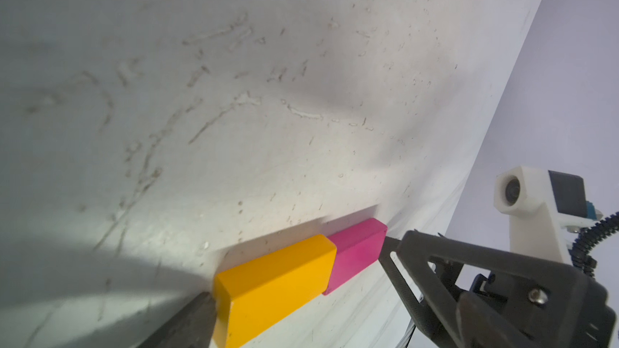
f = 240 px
How far apart are the fingertips and the orange block @ 276,288? Give it in cm. About 3 centimetres.
Report the distance the magenta block @ 356,251 lies ahead of the fingertips along the gripper's heading. Give it in cm. About 5 centimetres.
What's the left-right separation from the fingertips to the magenta block @ 356,251? Give it in cm. Right by 1 centimetre.
